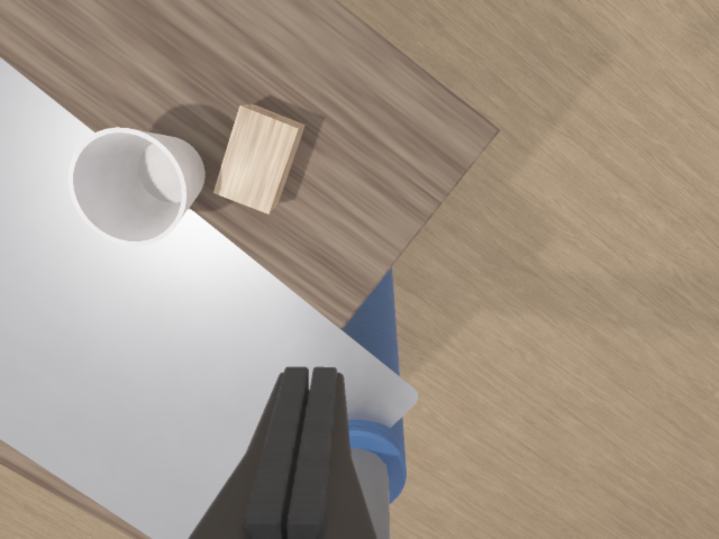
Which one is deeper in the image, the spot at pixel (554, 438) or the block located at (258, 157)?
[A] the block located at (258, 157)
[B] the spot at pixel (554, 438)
B
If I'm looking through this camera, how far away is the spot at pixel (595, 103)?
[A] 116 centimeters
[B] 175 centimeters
A
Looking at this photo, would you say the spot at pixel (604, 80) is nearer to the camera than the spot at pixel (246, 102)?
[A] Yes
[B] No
B
